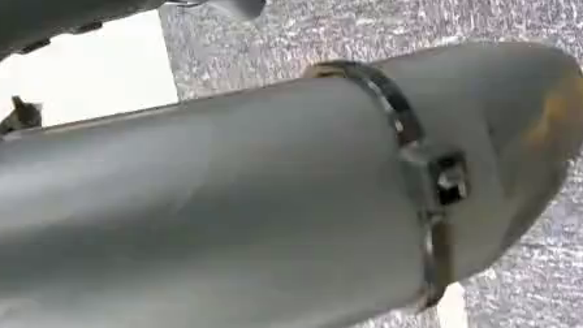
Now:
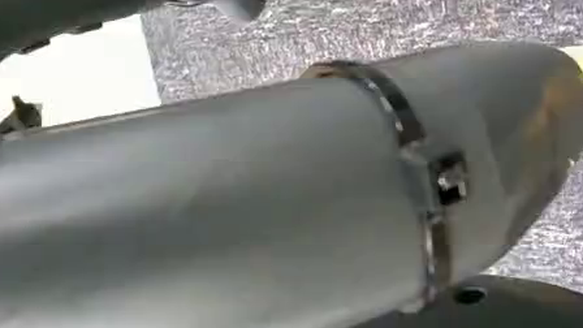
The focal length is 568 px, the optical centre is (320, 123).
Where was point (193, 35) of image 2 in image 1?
[214, 42]
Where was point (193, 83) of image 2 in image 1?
[213, 89]
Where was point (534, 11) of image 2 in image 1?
[567, 28]
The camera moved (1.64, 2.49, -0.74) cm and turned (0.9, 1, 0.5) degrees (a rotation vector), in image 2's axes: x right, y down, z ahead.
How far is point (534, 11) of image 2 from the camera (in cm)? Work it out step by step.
Same point in image 1: (567, 28)
Lens distortion: small
Without the rotation = (567, 28) rotated by (-0.9, -1, -0.5) degrees = (554, 36)
Shift in y = 36 - 11 = 25 px
Pixels from centre = 36 - 123 = -87 px
Depth = (focal length · move down - pixels from centre · move ahead) / shift = (568 · 2.49 - (-87) · (-0.74)) / 25 = (1414.32 - 64.38) / 25 = 1349.94 / 25 = 54.0 cm
